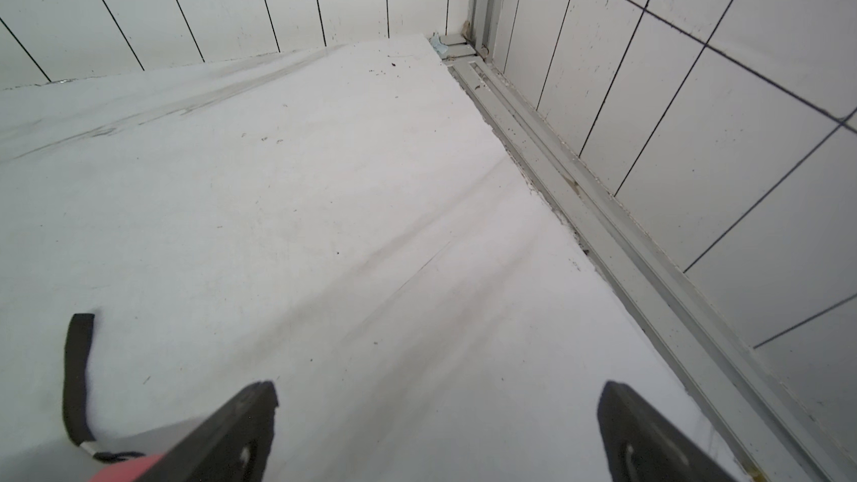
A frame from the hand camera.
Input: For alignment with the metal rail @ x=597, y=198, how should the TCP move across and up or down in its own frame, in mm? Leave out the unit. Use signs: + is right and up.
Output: (126, -28)
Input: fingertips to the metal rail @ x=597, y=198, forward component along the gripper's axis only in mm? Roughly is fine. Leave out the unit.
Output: 187
